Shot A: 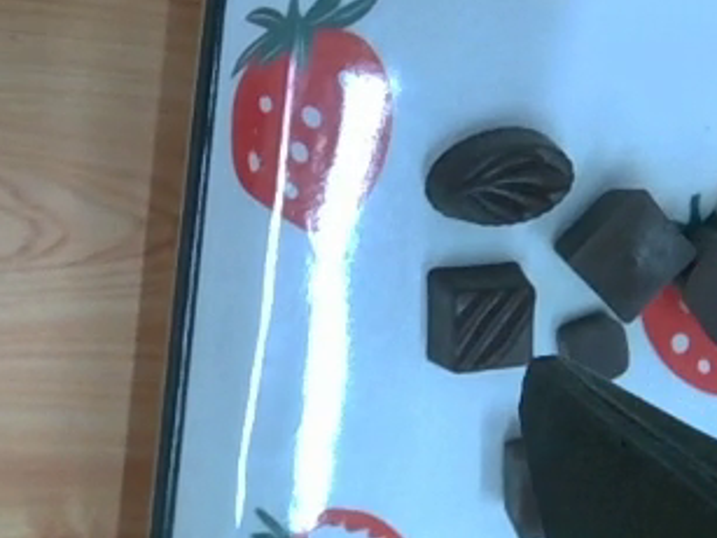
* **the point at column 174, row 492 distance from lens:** 27.0 cm.
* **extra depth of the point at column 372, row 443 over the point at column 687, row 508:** 18.8 cm.
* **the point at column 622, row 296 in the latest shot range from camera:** 27.7 cm.
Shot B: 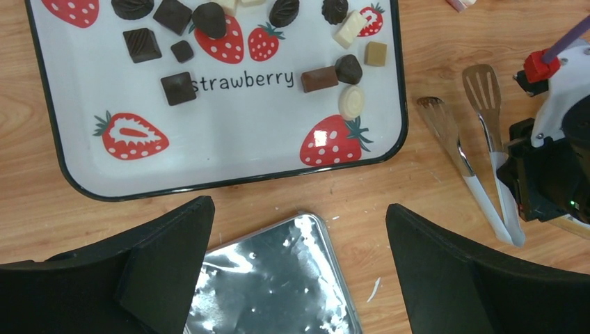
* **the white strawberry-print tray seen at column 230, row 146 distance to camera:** 31.6 cm.
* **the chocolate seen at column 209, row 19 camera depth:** 28.8 cm.
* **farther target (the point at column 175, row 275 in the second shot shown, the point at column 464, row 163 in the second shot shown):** The point at column 464, row 163 in the second shot shown.
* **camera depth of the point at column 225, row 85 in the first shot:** 23.8 cm.
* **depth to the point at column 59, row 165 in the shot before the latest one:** 24.3 cm.
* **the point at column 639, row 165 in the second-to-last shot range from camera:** 28.4 cm.
